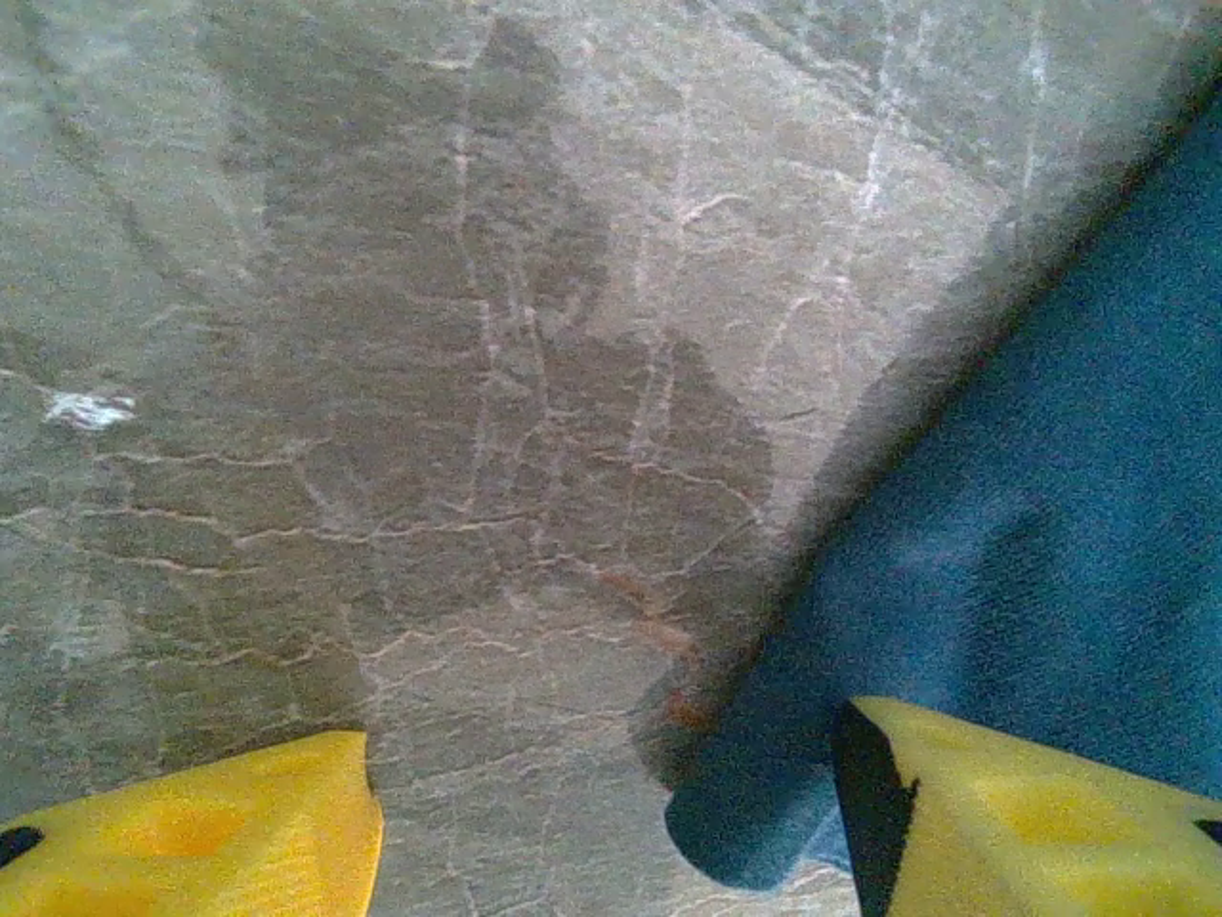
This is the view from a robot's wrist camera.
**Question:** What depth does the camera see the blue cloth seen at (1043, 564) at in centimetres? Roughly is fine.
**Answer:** roughly 9 cm

